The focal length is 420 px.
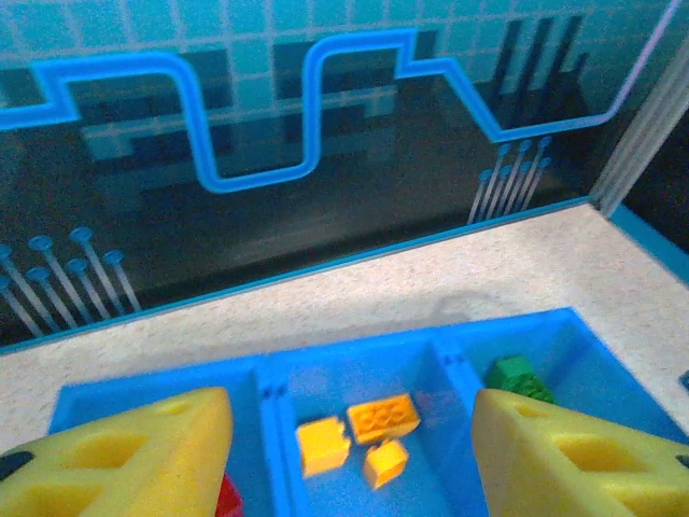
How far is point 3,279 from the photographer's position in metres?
0.43

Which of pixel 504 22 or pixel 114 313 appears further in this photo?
pixel 114 313

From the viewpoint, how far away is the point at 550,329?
1.368 feet

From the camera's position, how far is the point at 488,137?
55.9 centimetres

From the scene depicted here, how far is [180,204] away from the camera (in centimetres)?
45.1

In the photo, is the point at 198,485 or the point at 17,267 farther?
the point at 17,267

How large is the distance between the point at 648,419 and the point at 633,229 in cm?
48.1

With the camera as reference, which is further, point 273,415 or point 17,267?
point 17,267

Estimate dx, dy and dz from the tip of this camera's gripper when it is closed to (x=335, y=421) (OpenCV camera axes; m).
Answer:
(-0.010, 0.118, 0.295)

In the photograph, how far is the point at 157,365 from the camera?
47.0cm

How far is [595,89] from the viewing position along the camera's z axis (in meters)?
0.57

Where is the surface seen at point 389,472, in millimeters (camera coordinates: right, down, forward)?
(40, 191, 371)

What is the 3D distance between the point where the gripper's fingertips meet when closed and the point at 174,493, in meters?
0.04

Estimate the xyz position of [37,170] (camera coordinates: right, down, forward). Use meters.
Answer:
(-0.275, -0.078, 0.371)

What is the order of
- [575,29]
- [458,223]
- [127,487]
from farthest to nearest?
[458,223] → [575,29] → [127,487]

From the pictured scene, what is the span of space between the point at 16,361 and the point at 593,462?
0.57 meters

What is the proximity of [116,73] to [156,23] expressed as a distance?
5.4 centimetres

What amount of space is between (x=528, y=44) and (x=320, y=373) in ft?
1.41

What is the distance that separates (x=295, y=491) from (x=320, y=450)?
4.15 inches

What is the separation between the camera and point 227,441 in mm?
93

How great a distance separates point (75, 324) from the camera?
1.674 feet

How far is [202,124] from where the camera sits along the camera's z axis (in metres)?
0.40

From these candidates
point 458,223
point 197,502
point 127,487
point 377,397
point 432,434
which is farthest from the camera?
point 458,223

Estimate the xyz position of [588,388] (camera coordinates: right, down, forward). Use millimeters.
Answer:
(232, 124, 396)

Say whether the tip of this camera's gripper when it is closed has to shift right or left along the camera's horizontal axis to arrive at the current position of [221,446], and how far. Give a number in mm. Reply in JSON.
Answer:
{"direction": "left", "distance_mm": 27}

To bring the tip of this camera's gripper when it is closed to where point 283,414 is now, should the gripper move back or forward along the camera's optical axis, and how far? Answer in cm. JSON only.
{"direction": "forward", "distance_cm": 21.8}

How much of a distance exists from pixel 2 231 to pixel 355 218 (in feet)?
1.27
